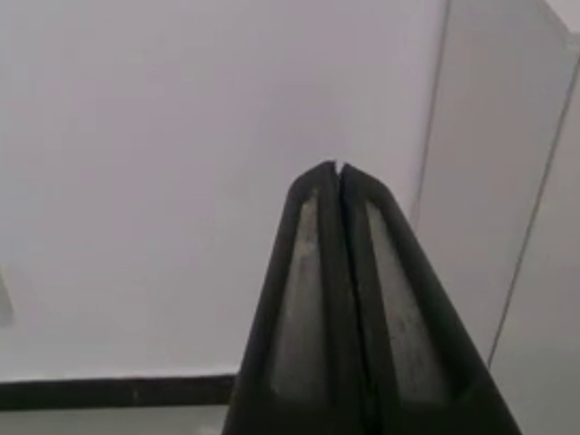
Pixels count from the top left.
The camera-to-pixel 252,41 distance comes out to 28.7 in.
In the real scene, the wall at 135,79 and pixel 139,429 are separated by 23.5 in, point to point.
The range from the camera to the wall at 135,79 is 29.5 in.
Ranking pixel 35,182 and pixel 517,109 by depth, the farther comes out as pixel 35,182.
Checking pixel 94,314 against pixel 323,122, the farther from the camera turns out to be pixel 94,314.
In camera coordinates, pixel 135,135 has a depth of 31.3 in.
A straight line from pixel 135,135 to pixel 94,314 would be 12.5 in long.
